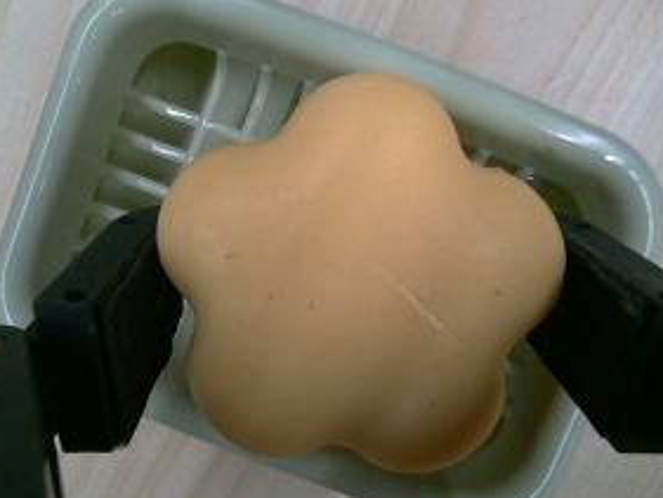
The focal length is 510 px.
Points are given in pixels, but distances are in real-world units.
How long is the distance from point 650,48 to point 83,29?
0.134 m

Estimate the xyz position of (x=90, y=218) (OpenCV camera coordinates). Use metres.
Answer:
(-0.056, -0.007, 0.118)

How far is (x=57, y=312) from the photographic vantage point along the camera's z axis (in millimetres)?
66

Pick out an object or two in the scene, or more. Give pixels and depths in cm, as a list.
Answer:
- pale green soap dish (86,112): 10.4 cm
- flower-shaped orange soap bar (359,267): 7.4 cm

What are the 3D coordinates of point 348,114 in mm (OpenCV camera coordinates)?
(2, -20, 77)

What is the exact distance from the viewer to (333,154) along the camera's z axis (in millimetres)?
75

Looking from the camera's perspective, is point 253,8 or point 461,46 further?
point 461,46

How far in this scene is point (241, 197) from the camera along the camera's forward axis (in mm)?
75

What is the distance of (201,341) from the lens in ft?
0.252

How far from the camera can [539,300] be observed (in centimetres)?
8.0

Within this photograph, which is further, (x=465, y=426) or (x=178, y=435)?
(x=178, y=435)

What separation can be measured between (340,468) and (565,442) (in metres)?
0.047

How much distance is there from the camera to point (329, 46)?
0.101 meters

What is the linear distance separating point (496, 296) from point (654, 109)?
9.1 centimetres

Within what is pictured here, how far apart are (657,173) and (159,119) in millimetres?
126

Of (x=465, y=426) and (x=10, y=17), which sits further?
(x=10, y=17)

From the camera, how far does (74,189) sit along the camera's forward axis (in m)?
0.110

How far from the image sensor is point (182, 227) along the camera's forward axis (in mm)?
75
